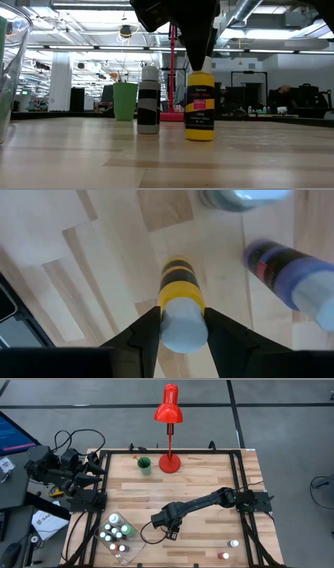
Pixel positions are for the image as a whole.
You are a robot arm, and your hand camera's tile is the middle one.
Question: Does the hand's line of travel pass the dark blue bottle at (285,276) at a distance of 0.03 m or less? True or false?
Answer: False.

Question: How far to go forward till I'm level with the dark blue bottle at (285,276) in m?
Answer: 0.008 m.

